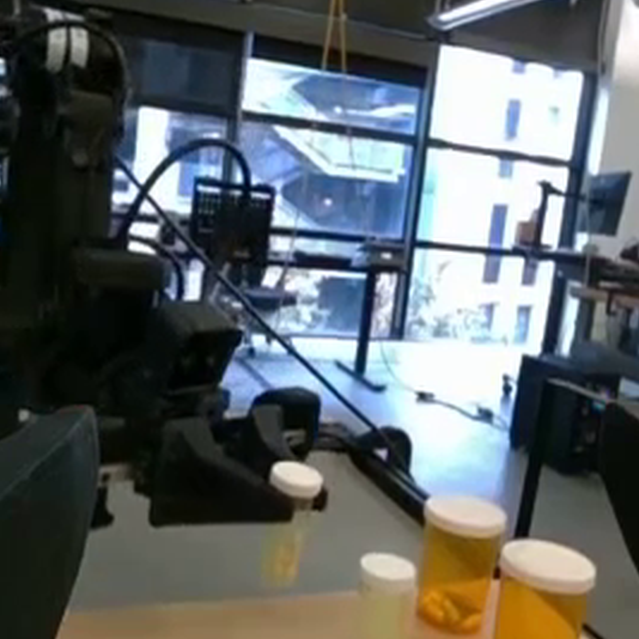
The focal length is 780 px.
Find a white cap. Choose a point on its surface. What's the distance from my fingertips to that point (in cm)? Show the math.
Where the fingertips would meet: at (371, 450), depth: about 10.9 cm
White cap: at (551, 568), depth: about 37.8 cm
Forward = object depth - fingertip depth = 37.8 - 10.9 = 26.9 cm
Right of the fingertips: about 11.4 cm
Down from the fingertips: about 10.4 cm
Straight-line distance = sqrt(forward^2 + right^2 + down^2) = sqrt(26.9^2 + 11.4^2 + 10.4^2) = 31.0 cm
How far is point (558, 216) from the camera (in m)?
3.999
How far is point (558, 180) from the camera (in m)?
4.086
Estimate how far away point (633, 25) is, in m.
3.716
